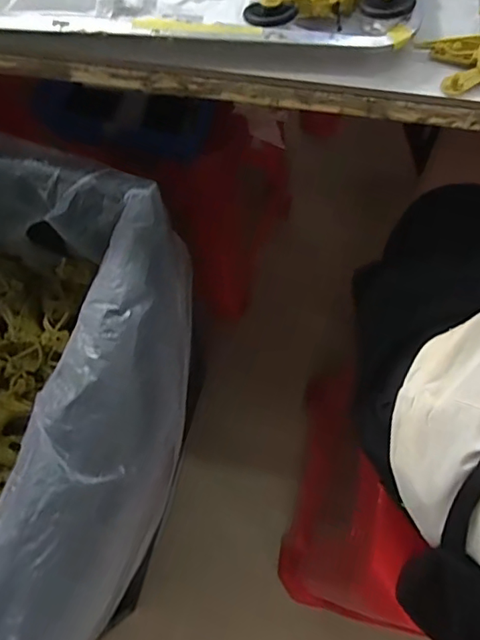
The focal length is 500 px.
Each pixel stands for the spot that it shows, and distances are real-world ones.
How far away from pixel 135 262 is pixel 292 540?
0.663 metres

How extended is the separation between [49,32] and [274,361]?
33.61 inches

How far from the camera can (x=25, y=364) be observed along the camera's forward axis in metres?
0.650

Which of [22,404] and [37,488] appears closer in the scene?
[37,488]

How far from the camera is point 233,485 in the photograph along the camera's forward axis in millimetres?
1026

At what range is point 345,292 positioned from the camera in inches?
44.95

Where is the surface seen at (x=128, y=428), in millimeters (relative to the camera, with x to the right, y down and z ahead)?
(-84, 79, 392)

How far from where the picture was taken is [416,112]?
1.137ft

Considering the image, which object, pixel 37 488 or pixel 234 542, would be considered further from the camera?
pixel 234 542

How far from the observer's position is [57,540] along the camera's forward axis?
1.129 ft

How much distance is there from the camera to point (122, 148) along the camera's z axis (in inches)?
28.22

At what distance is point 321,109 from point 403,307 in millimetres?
188

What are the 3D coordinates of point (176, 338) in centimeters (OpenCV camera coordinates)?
(-6.1, 1.6, 49.4)

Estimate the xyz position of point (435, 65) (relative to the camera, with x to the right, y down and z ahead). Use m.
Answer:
(0.143, -0.186, 0.344)

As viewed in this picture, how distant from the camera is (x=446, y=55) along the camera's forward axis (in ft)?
1.118

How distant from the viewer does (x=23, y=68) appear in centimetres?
37.3

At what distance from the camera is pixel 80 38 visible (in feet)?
1.119

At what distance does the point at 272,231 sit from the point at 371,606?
761mm

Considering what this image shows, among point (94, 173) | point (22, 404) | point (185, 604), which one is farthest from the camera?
point (185, 604)

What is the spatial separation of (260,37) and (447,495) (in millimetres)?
341

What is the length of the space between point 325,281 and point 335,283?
0.022 meters

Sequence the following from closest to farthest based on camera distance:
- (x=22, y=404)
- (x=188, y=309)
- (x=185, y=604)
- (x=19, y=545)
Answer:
(x=19, y=545) < (x=188, y=309) < (x=22, y=404) < (x=185, y=604)

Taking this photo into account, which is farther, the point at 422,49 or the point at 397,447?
the point at 397,447
